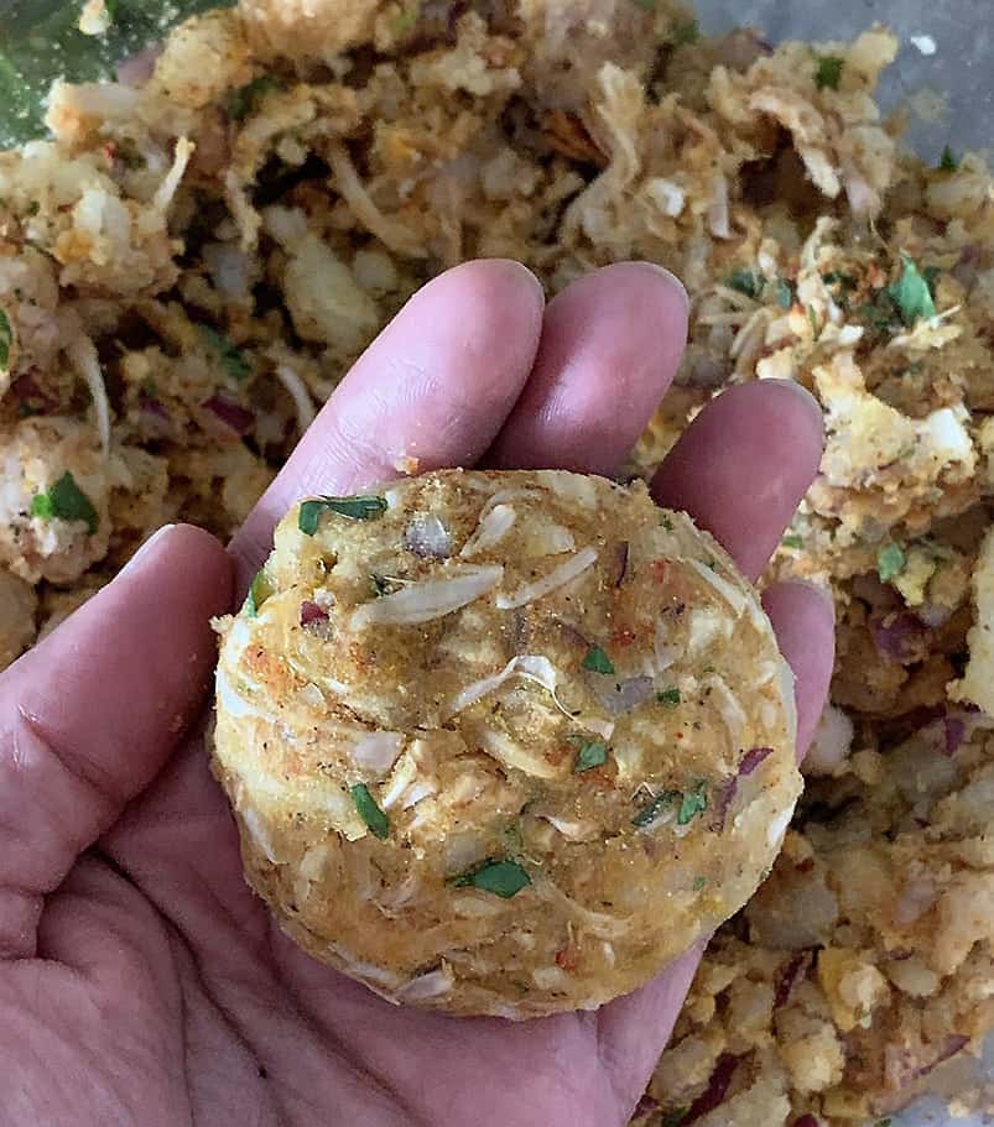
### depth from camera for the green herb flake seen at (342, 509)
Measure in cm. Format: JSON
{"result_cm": 24.5}

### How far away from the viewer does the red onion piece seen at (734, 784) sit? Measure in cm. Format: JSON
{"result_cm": 24.5}

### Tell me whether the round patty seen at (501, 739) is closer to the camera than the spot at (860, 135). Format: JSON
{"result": true}

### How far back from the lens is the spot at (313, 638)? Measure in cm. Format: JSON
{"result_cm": 23.7}

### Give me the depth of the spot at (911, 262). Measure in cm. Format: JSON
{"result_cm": 31.7}

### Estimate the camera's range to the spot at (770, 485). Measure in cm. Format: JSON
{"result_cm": 28.3}

